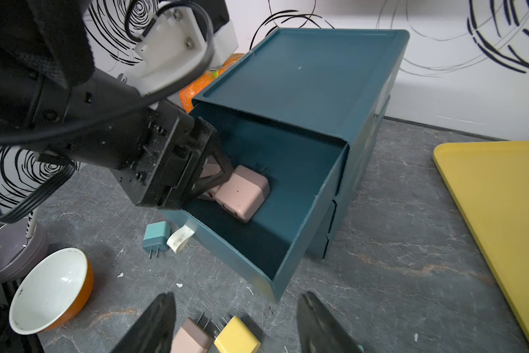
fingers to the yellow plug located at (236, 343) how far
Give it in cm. approximately 22.5 cm
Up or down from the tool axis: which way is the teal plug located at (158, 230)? down
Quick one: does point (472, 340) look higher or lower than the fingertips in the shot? lower
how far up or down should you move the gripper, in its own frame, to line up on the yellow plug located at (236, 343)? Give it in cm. down 20.4 cm
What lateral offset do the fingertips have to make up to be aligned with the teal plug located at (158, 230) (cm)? left 14.4 cm
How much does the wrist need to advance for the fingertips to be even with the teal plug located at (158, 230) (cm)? approximately 25.7 cm
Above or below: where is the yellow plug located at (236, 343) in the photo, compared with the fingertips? below
